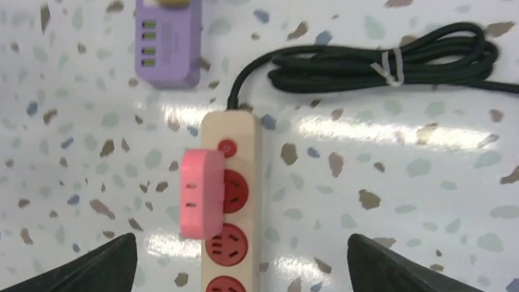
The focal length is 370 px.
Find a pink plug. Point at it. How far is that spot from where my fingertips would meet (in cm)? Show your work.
Where the fingertips would meet: at (241, 243), depth ≈ 14.9 cm
Pink plug: at (202, 192), depth ≈ 24.5 cm
Ahead = object depth - fingertip depth = 24.5 - 14.9 = 9.6 cm
Right of the fingertips ≈ -2.7 cm
Down from the fingertips ≈ -2.3 cm
Total distance = √(ahead² + right² + down²) = √(9.6² + (-2.7)² + (-2.3)²) = 10.2 cm
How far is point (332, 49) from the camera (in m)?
0.293
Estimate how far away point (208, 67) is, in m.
0.328
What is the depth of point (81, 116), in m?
0.360
